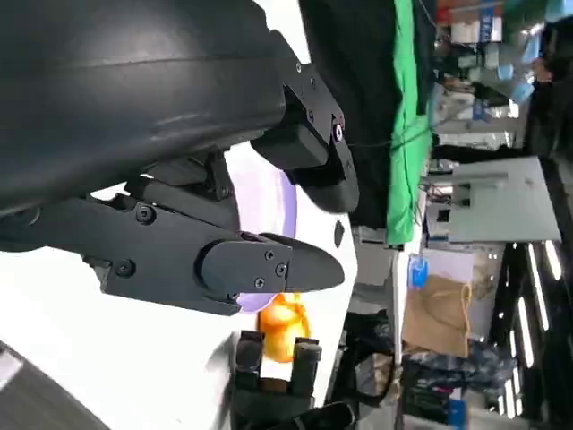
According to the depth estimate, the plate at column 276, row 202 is 17.0 inches from the camera.
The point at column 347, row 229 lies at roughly 30.8 inches from the camera.
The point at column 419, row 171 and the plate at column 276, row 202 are 33.4 inches apart.
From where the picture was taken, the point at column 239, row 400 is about 13.9 inches away.
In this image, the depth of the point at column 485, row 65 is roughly 41.9 inches.
